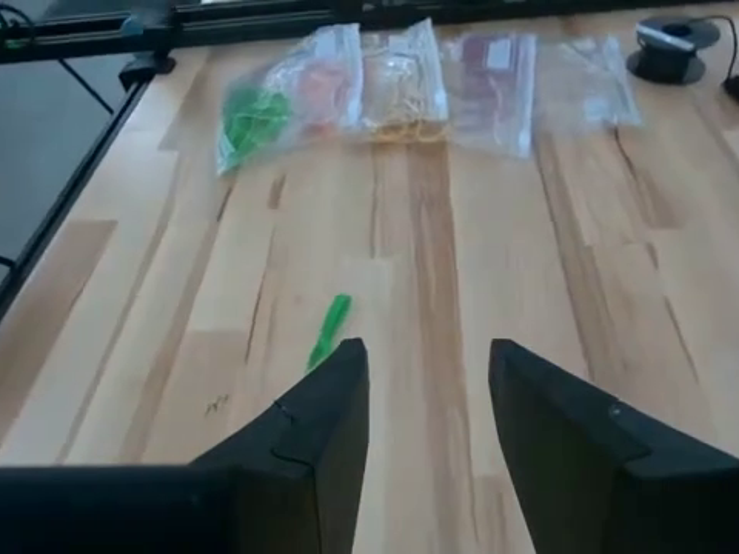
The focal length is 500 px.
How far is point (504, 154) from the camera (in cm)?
41.0
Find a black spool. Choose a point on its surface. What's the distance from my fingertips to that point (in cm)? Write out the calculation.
Where the fingertips would meet: pixel (433, 362), depth ~ 10.9 cm
Black spool: pixel (664, 63), depth ~ 44.8 cm
Ahead = object depth - fingertip depth = 44.8 - 10.9 = 33.9 cm
Right of the fingertips ~ 24.3 cm
Down from the fingertips ~ -21.2 cm
Distance = sqrt(ahead**2 + right**2 + down**2) = sqrt(33.9**2 + 24.3**2 + (-21.2)**2) = 46.8 cm
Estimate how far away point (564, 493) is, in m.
0.073
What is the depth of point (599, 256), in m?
0.333
